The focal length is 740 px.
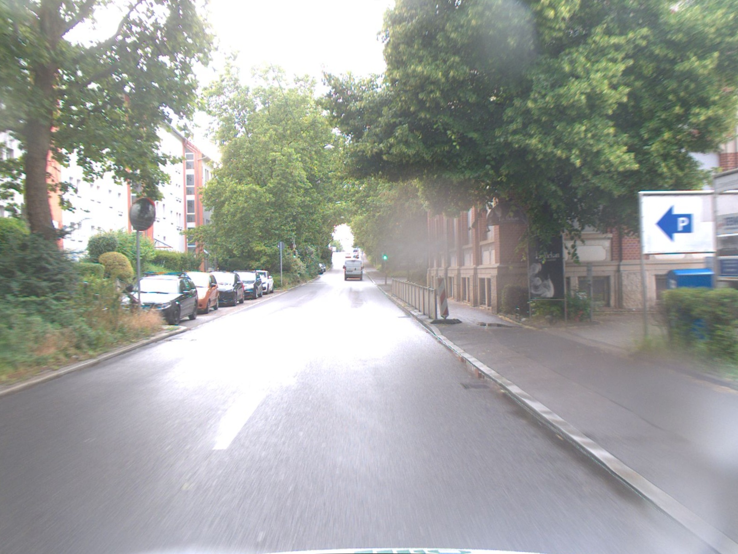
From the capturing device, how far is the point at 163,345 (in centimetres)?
1608

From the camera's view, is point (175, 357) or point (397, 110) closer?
point (175, 357)

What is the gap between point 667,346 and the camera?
11017 mm

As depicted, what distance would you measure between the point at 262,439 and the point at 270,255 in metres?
46.7

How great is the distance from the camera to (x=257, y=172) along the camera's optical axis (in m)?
54.5

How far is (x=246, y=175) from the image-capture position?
2350 inches

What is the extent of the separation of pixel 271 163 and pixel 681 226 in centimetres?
4458

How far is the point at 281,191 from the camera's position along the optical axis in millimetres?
53337

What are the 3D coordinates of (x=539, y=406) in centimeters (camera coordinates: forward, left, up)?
(858, -196, -142)

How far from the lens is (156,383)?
10784 millimetres

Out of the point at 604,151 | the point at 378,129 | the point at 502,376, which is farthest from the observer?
the point at 378,129

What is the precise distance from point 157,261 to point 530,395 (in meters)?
46.3

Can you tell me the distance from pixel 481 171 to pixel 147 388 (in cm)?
966

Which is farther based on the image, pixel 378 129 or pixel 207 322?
pixel 207 322

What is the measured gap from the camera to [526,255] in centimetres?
2032

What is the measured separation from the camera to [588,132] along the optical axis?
14.9 metres

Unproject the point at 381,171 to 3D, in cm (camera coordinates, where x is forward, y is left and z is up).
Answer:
(1929, -33, 262)

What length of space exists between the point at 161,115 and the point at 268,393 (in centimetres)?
1295

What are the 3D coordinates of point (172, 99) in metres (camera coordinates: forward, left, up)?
(18.77, 4.94, 4.26)

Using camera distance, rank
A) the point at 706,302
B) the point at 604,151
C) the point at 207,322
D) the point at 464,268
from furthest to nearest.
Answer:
the point at 464,268 > the point at 207,322 > the point at 604,151 > the point at 706,302

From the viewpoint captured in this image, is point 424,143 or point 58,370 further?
point 424,143

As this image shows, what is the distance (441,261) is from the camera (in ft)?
132

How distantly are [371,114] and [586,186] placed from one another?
5.67m
